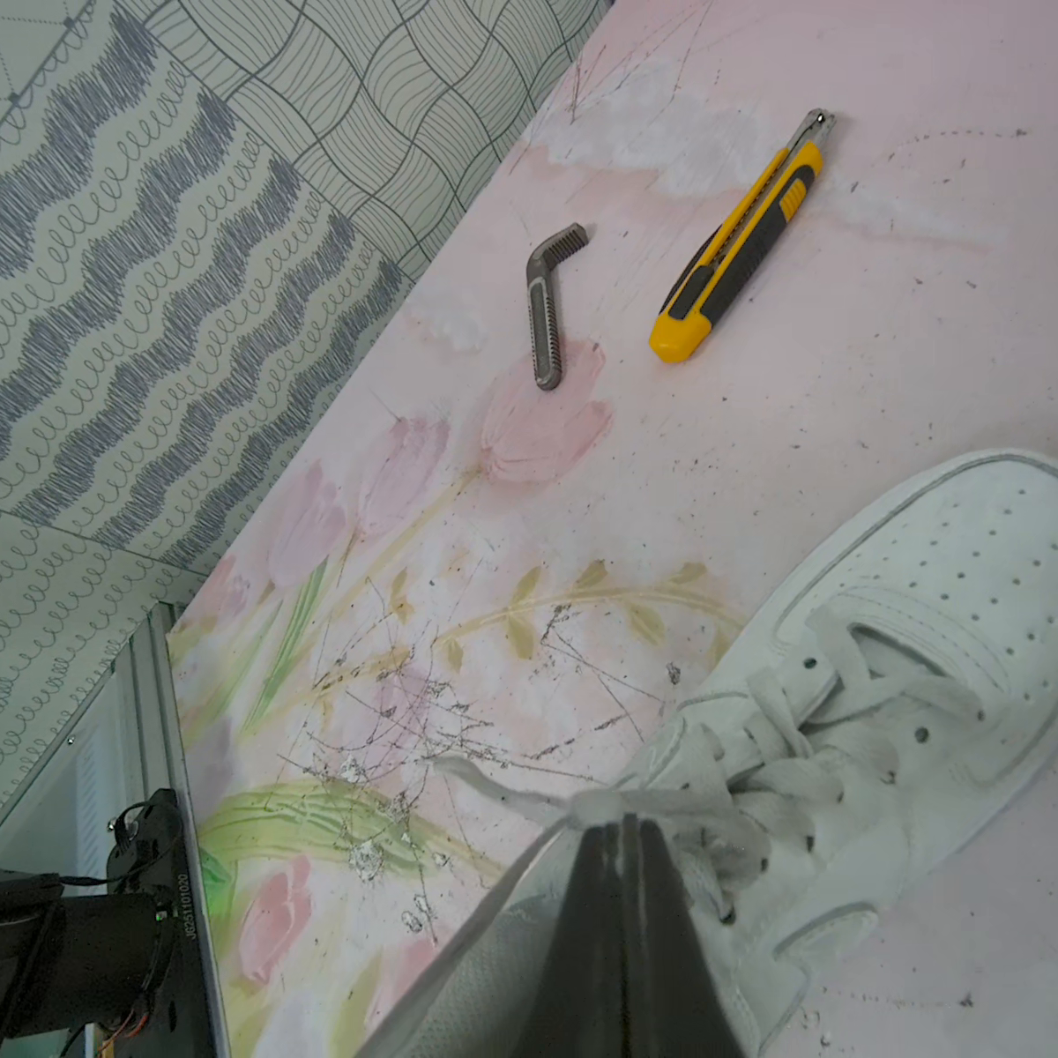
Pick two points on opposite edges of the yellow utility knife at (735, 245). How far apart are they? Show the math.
Actual span ≈ 16.2 cm
Opposite edges: (659, 355), (829, 112)
Span in the image = sqrt((829 - 659)^2 + (355 - 112)^2) = 297 px
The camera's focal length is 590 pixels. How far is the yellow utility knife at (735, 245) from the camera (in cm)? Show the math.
Distance = focal length * actual span / span in the image = 590 * 16.2 / 297 = 32.2 cm
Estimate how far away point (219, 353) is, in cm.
52.2
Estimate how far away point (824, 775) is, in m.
0.147
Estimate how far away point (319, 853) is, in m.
0.350
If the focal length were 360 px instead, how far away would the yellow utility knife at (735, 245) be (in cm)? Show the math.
Distance = focal length * actual span / span in the image = 360 * 16.2 / 297 = 19.6 cm
